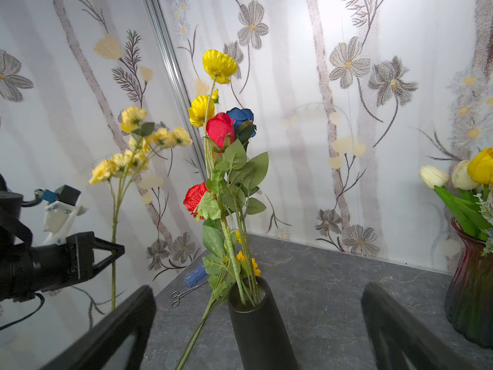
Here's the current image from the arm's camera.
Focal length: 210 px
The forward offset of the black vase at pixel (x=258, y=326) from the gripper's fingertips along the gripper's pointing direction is 12.9 centimeters.
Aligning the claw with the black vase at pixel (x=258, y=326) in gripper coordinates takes 0.5 centimeters to the right and 24.2 centimeters down.
